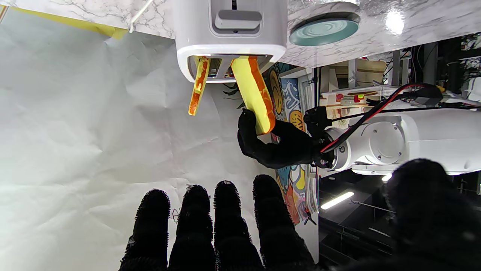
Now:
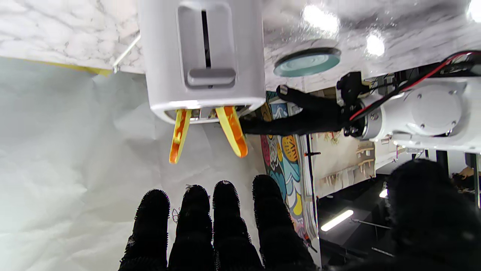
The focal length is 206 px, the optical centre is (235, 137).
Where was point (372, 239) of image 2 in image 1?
[370, 220]
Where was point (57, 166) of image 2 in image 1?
[73, 126]
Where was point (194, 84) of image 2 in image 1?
[221, 27]
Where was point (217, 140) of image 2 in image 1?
[226, 112]
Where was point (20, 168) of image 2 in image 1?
[39, 125]
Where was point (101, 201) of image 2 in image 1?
[115, 162]
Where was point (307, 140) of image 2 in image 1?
hidden
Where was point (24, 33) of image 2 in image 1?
out of view
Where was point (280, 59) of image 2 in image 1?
[297, 24]
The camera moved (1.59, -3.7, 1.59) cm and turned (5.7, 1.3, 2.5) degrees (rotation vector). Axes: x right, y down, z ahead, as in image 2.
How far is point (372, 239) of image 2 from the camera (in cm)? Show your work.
In image 1: (370, 220)
Lens distortion: small
With the camera's turn undone = (370, 220) rotated by (-5.7, -1.3, -2.5) degrees = (373, 237)
Disparity in y = 237 − 239 = -2 px, too small to triangulate
Estimated depth ≈ 376.8 cm
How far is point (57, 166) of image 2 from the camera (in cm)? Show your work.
In image 1: (73, 126)
Lens distortion: small
With the camera's turn undone = (73, 126) rotated by (-5.7, -1.3, -2.5) degrees = (65, 154)
Disparity in y = 154 − 166 = -12 px
Pixels from centre = 154 − 137 = 17 px
Depth = (focal length × move down − pixels from centre × move ahead) ÷ disparity = (206 × (-3.7) − 17 × 1.59) ÷ (-12) = (-762.2 − 27.03) ÷ (-12) = -789.23 ÷ (-12) = 65.8 cm
